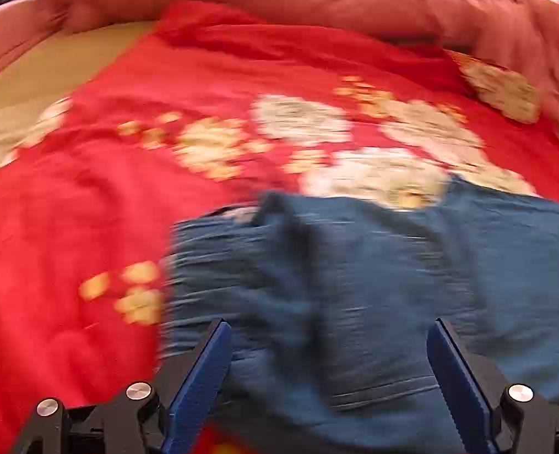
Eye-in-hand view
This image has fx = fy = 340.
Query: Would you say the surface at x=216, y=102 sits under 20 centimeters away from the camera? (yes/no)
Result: No.
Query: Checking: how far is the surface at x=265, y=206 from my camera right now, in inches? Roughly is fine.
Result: ~7 inches.
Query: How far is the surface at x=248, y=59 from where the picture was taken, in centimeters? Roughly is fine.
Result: ~47 centimeters.
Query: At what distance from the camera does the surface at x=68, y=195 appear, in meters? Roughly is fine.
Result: ~0.22 meters.
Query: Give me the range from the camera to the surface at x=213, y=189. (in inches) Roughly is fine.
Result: ~10 inches.
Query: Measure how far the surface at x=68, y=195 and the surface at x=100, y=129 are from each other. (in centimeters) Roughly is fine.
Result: ~9 centimeters.
